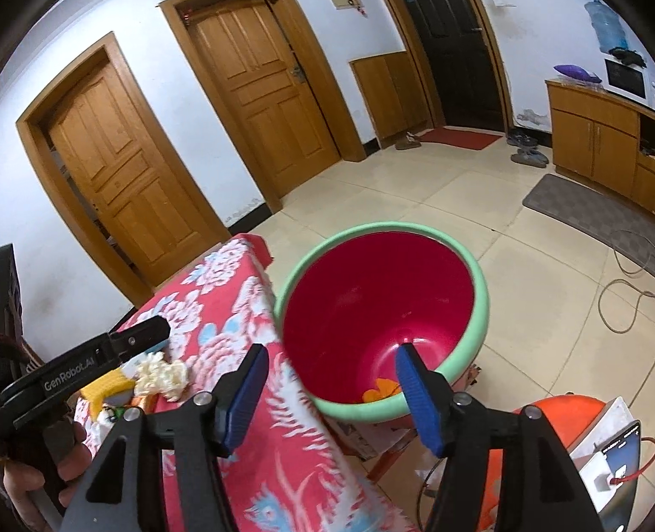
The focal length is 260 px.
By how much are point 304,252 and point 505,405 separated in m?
1.185

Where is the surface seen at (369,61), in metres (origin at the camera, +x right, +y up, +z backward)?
(0.351, 1.788, -1.738)

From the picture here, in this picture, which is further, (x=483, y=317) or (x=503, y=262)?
(x=503, y=262)

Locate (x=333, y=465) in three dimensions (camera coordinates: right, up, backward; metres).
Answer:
(0.004, -0.138, -0.142)

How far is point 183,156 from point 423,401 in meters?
1.896

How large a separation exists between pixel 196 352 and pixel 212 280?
14.6 cm

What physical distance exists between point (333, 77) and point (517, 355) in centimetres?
218.8

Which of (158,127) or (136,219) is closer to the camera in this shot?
(158,127)

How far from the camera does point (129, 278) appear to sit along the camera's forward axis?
165.3cm

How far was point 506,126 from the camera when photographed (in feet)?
5.193

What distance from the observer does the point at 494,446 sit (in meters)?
0.056

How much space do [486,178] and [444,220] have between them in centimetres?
51.2

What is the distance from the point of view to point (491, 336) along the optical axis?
66.4 cm

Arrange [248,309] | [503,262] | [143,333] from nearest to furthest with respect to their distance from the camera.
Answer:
[143,333] < [248,309] < [503,262]

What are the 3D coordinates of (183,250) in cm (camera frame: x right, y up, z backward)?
(-120.4, 14.4, -194.9)

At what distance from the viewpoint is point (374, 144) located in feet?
7.210

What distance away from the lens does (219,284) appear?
38.7cm

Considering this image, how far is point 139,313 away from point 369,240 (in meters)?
0.497

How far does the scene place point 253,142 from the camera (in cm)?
187.9

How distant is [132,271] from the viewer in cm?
175.1

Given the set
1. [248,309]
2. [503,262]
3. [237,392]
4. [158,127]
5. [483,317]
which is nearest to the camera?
[237,392]

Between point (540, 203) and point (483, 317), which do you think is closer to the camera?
point (483, 317)

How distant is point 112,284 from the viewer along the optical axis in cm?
147.9
